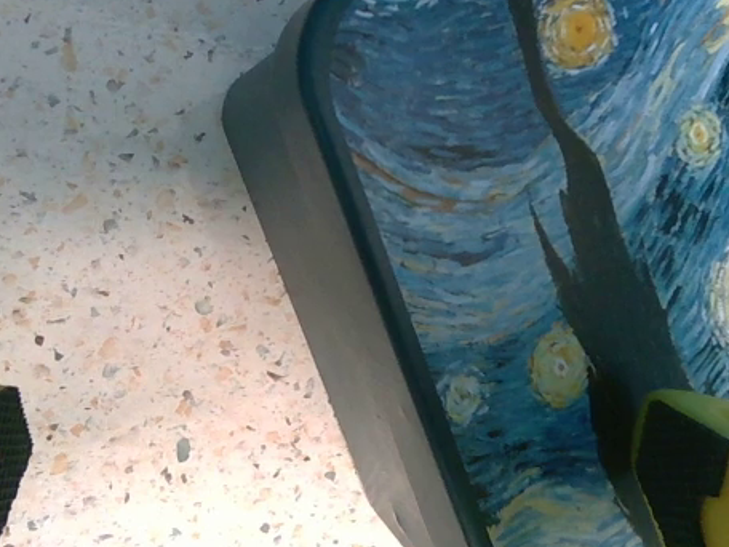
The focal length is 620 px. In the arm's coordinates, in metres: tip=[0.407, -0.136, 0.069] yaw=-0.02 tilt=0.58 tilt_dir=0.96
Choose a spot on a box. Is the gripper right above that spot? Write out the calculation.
Box: pixel (573, 210)
Spot straight below the gripper: (243, 337)
Offset right in the image ≈ 0.031 m
Offset up in the image ≈ 0.032 m
Image right, in the arm's axes = (cos(yaw), sin(yaw)) = (cos(-0.02), sin(-0.02)) = (1.000, -0.020)
Image up, in the arm's axes = (-sin(yaw), cos(yaw)) = (0.020, 1.000)
Move = offset right × image right + offset up × image up = 0.031 × (1.000, -0.020) + 0.032 × (0.020, 1.000) = (0.032, 0.031) m
New position = tip + move = (0.407, -0.136) + (0.032, 0.031) = (0.439, -0.105) m
Length of the move = √(0.032² + 0.031²) = 0.045 m
Lined up (within 0.02 m)? 0.045 ≥ 0.02, so no
